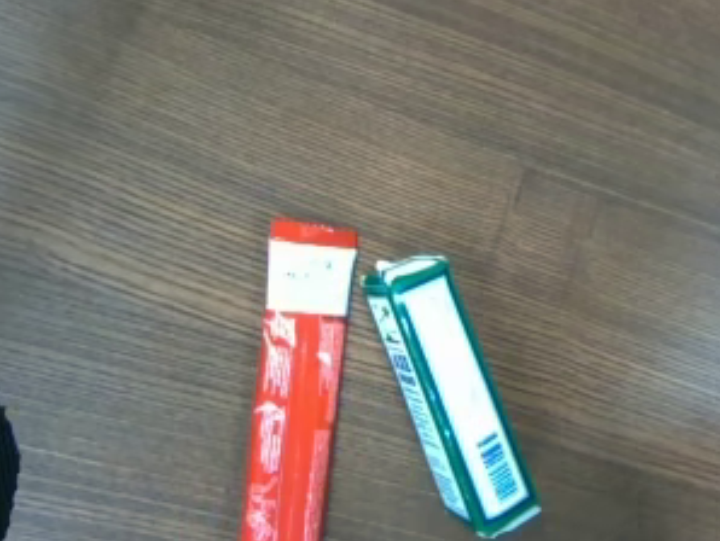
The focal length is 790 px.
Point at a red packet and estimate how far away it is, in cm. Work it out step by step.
Pixel: (312, 249)
Endpoints: (255, 403), (335, 411)
Apparent size = sqrt((335 - 255)**2 + (411 - 403)**2) = 80 px
Real size ~ 2.8 cm
Depth = focal length * real size / apparent size = 790 * 2.8 / 80 = 27.6 cm
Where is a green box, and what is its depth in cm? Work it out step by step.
Pixel: (484, 481)
Endpoints: (399, 262), (503, 533)
Apparent size = sqrt((503 - 399)**2 + (533 - 262)**2) = 290 px
Real size ~ 9.9 cm
Depth = focal length * real size / apparent size = 790 * 9.9 / 290 = 27.0 cm
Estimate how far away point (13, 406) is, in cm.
26.0
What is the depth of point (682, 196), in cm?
34.6
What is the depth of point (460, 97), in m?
0.323
